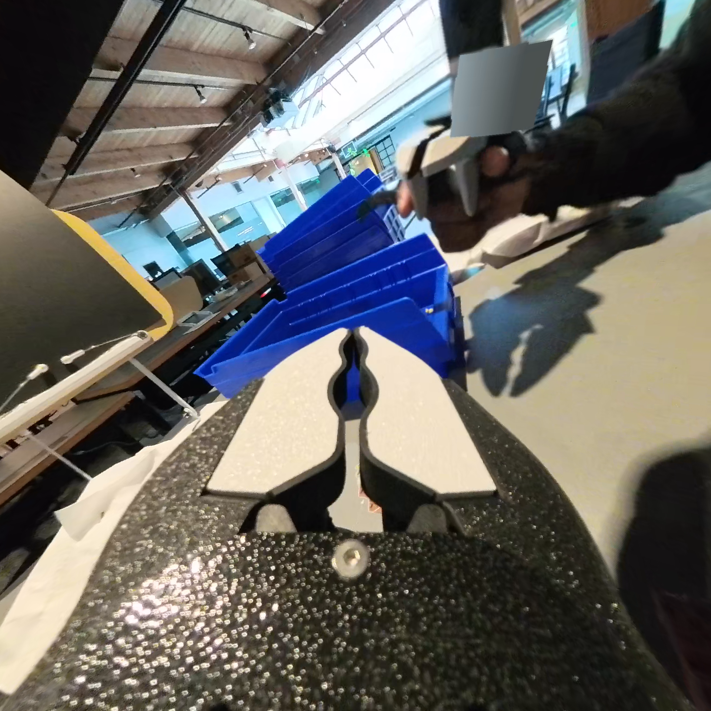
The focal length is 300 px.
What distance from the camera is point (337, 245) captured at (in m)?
0.640

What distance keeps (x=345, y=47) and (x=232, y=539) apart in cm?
680.1

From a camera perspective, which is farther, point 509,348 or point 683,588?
point 509,348

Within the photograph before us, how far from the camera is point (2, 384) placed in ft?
1.158

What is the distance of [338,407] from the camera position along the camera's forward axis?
10.4 centimetres

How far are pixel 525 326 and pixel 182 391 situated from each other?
7.077 feet

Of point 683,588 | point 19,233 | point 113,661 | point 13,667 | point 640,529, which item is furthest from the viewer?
point 19,233

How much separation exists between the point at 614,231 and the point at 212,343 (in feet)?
6.155

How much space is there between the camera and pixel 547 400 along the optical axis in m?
0.226

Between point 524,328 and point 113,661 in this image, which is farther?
point 524,328

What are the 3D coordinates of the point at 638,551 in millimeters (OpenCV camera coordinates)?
(131, 91, 138)

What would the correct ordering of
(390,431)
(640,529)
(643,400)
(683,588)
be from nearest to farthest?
(390,431) < (683,588) < (640,529) < (643,400)

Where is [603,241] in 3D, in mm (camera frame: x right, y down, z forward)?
(310, -143, 373)

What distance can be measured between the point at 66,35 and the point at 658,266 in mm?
3227

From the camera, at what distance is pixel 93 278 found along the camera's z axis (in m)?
0.442

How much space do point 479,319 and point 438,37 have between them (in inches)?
259.46

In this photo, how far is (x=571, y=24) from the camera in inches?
142.73

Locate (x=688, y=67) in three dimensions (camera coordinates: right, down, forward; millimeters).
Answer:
(299, -259, 268)

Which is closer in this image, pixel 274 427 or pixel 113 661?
pixel 113 661

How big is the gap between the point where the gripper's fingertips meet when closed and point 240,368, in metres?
0.235

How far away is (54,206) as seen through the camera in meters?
4.850

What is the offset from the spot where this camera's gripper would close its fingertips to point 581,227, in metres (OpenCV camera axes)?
(0.327, -0.173, 0.287)

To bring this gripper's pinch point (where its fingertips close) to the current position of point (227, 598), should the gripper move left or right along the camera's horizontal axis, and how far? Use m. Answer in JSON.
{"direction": "left", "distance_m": 0.018}

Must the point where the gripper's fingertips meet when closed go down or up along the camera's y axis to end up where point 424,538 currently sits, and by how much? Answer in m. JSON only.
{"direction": "down", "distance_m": 0.043}

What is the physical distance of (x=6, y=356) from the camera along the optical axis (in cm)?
36.3

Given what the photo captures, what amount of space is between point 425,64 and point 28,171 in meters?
5.633

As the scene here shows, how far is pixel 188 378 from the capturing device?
1980 millimetres
